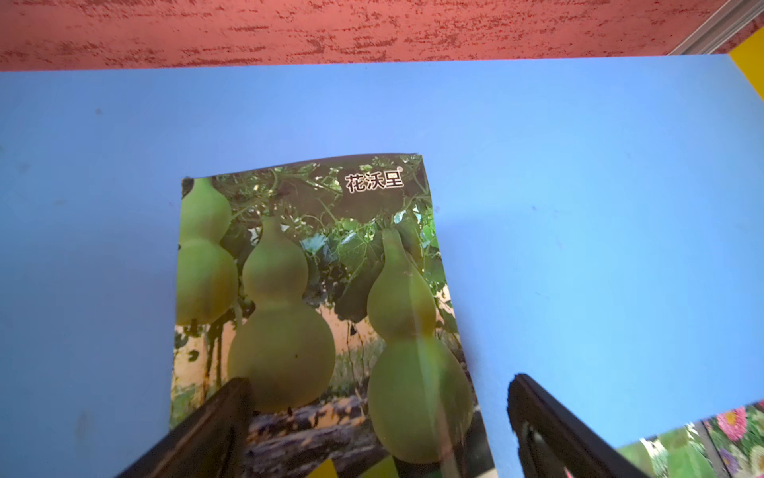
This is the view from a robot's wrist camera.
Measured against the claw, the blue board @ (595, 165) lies right.
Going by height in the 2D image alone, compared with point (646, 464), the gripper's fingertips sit higher.
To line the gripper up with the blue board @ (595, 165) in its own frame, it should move 12.5 cm to the right and 5.3 cm up.
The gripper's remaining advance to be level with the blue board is 9.3 cm.
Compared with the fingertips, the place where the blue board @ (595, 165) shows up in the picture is higher.
